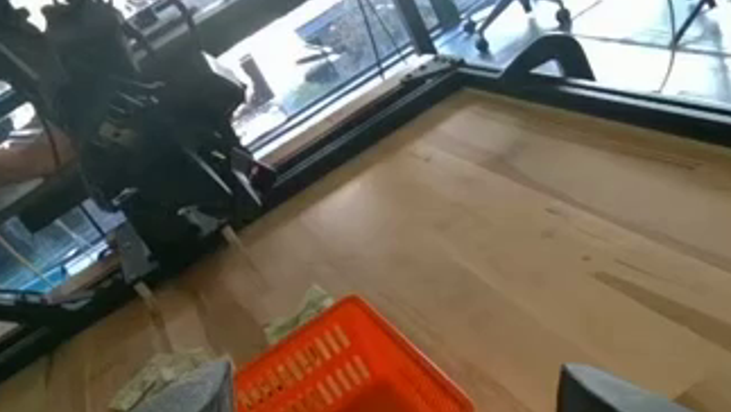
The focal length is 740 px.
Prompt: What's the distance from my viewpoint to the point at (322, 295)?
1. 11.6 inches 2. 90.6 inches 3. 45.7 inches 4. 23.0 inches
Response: 4. 23.0 inches

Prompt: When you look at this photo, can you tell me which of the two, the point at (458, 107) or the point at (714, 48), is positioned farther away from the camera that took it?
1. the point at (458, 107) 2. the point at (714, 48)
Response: 2. the point at (714, 48)

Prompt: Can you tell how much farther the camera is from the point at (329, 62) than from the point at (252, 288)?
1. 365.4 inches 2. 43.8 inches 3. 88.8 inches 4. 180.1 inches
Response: 3. 88.8 inches

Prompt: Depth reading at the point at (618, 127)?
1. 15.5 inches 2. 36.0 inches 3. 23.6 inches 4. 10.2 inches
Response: 3. 23.6 inches

